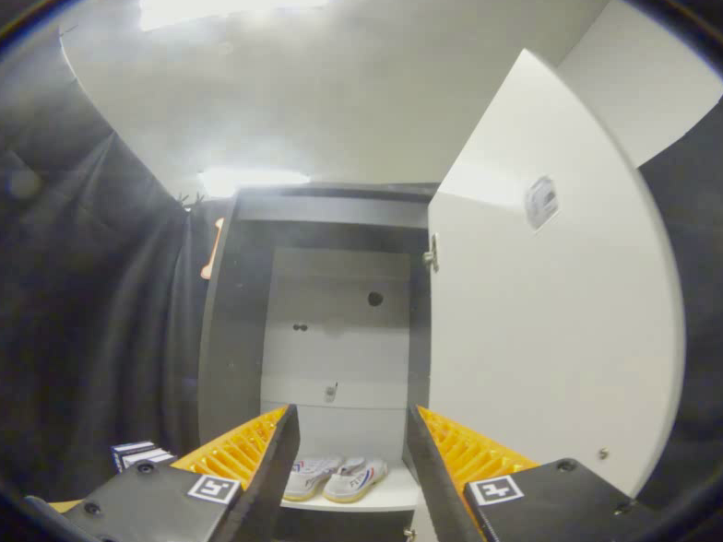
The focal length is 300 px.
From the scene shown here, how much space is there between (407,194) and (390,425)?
0.563 m

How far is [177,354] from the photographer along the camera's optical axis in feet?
2.910

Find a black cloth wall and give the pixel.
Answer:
(72, 331)

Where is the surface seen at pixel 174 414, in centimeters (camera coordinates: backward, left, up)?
(-79.3, 66.1, -56.1)

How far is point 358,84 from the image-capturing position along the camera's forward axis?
146.9 centimetres

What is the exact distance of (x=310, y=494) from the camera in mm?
347

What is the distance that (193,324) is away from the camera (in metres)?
0.940

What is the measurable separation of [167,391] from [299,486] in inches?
30.15

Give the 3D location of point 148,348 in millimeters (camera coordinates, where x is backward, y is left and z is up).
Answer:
(-817, 733, -292)

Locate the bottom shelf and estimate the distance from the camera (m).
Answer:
(386,496), 0.376 m

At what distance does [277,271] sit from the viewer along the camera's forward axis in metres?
0.735

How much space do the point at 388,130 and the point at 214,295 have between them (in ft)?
6.280

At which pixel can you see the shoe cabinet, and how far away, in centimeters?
(330,312), 70.5 centimeters

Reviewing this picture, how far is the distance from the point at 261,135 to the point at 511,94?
6.976 feet

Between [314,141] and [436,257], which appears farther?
[314,141]

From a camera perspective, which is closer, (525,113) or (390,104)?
(525,113)

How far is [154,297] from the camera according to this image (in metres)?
0.908

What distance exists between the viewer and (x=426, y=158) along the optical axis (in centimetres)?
215.1

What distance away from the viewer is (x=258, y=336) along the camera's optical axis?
2.062ft

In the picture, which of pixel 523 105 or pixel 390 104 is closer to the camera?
pixel 523 105
